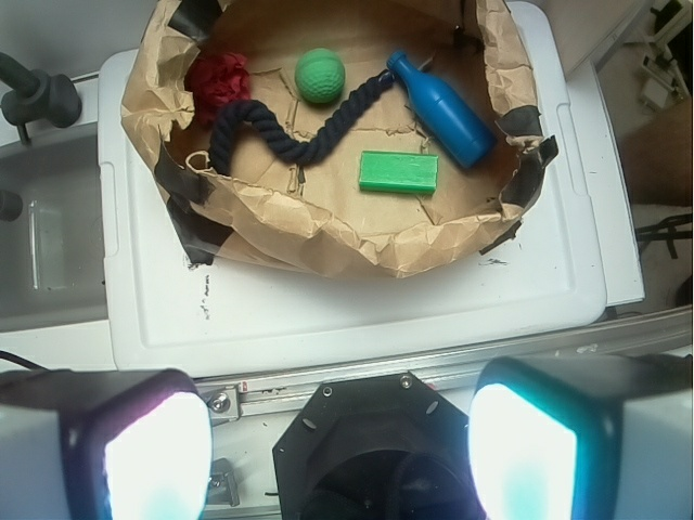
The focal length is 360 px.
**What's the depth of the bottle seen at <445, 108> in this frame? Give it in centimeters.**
about 27.2 centimeters

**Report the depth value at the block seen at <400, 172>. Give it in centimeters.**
about 28.1 centimeters

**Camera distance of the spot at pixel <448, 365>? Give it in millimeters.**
about 286 millimeters

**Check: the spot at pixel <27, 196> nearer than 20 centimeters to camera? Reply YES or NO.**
NO

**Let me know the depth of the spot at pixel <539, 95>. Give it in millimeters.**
about 300 millimeters

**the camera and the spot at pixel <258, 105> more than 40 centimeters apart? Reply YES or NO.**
NO

